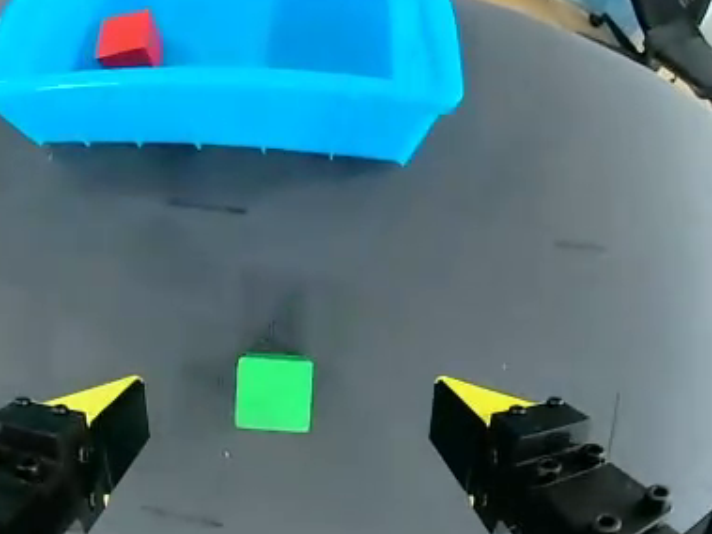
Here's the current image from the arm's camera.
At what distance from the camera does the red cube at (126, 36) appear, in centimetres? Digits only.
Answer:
18
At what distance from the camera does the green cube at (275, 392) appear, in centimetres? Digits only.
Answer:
15
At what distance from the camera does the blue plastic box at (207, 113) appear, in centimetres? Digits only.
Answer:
16
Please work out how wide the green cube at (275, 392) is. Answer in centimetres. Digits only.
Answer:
3
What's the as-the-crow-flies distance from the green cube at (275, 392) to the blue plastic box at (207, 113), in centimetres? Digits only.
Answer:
12
